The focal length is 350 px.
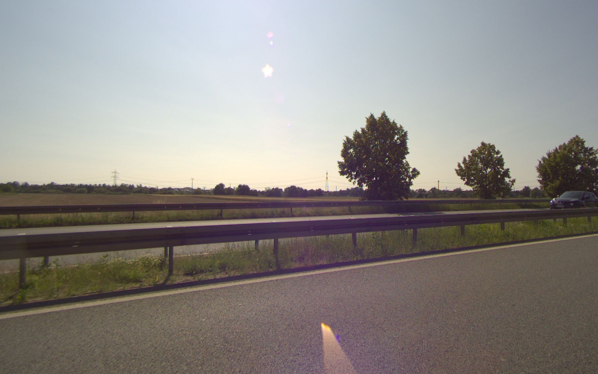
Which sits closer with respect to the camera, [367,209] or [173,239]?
[173,239]

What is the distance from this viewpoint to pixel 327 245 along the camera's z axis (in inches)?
301

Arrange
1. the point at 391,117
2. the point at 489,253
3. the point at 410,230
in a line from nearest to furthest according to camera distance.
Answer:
1. the point at 489,253
2. the point at 410,230
3. the point at 391,117

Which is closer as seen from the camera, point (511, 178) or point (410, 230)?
point (410, 230)

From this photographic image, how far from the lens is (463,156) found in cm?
3612

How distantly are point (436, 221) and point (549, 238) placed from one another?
3596 mm

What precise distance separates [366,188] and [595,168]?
112 feet

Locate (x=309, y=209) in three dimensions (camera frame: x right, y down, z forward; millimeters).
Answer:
(591, 1272, 20168)

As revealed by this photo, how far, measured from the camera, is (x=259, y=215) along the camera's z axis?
17619 millimetres

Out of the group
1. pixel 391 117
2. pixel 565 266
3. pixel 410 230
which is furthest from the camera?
pixel 391 117

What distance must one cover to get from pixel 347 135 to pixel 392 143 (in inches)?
163

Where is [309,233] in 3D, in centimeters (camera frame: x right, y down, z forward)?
(20, 89, 691)

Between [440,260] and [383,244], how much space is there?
1.47m

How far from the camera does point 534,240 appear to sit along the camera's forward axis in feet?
30.2

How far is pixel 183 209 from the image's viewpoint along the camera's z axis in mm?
16932

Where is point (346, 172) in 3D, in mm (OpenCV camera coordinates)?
(4125, -1221, 29544)

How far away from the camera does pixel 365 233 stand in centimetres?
868

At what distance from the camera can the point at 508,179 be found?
115ft

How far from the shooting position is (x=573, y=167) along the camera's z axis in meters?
42.3

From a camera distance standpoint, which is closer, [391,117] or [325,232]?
[325,232]

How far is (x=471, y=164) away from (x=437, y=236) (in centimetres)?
3022

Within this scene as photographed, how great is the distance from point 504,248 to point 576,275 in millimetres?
2374

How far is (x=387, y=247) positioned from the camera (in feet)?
25.5
